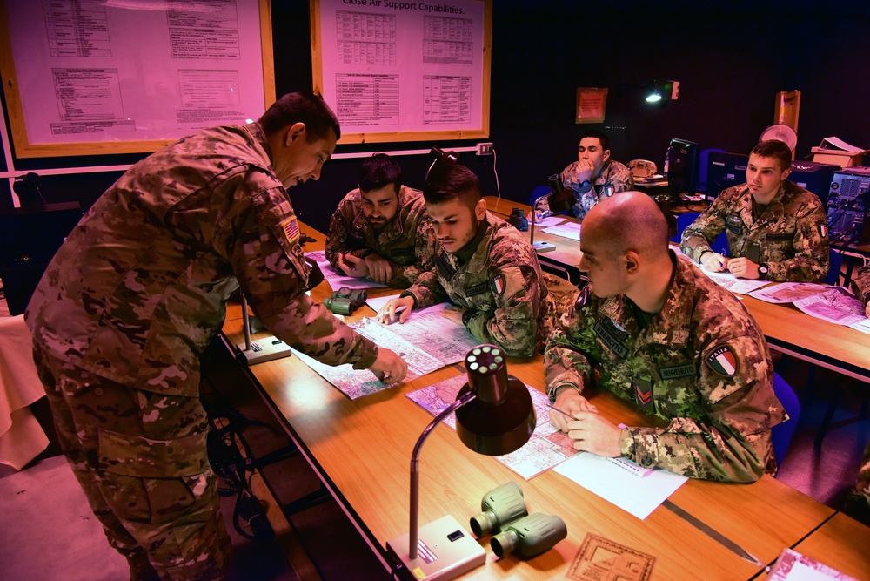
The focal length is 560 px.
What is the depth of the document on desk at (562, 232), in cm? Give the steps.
Edges: (540, 230), (580, 238)
Physical span ≈ 26.1 cm
Apparent span = √((580 - 540)² + (238 - 230)²) = 41 px
Distance = focal length · physical span / apparent span = 560 · 26.1 / 41 = 356.5 cm
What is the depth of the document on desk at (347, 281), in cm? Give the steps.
Edges: (304, 254), (384, 287)
Physical span ≈ 41.9 cm
Apparent span = √((384 - 304)² + (287 - 254)²) = 87 px
Distance = focal length · physical span / apparent span = 560 · 41.9 / 87 = 269.7 cm
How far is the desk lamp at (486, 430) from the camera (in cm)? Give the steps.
Edges: (514, 376), (398, 578)
Physical span ≈ 34.7 cm
Apparent span = √((514 - 398)² + (578 - 376)²) = 233 px
Distance = focal length · physical span / apparent span = 560 · 34.7 / 233 = 83.4 cm
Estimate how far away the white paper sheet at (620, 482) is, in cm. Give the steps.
Edges: (558, 464), (666, 498)
Physical span ≈ 25.1 cm
Apparent span = √((666 - 558)² + (498 - 464)²) = 113 px
Distance = focal length · physical span / apparent span = 560 · 25.1 / 113 = 124.4 cm
